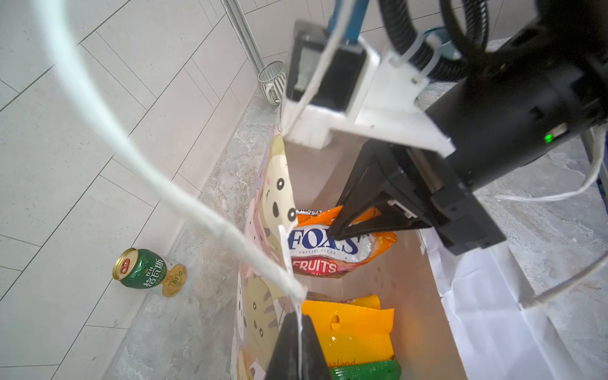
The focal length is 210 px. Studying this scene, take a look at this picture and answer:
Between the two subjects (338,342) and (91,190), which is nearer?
(338,342)

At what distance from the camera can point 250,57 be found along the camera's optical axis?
2.387 feet

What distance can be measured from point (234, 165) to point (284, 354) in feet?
1.815

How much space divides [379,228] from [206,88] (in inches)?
23.92

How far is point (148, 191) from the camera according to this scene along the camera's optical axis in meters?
0.480

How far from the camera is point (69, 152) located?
14.34 inches

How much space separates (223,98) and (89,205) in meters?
0.422

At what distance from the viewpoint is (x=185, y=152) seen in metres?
0.550

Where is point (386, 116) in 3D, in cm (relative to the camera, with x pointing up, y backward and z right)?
(3.9, -10.5, 4.6)

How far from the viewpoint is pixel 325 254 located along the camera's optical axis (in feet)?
0.661

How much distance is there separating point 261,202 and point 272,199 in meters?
0.017

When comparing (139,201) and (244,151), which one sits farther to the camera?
(244,151)

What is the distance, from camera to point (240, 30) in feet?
2.188

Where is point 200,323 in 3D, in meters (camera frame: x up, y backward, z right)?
(-0.209, -0.392, -0.171)

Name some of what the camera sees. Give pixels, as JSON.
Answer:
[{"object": "cord handle", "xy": [165, 194]}]

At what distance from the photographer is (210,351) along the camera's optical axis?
361 mm

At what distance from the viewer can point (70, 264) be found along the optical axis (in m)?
0.376

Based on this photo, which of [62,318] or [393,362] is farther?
[62,318]
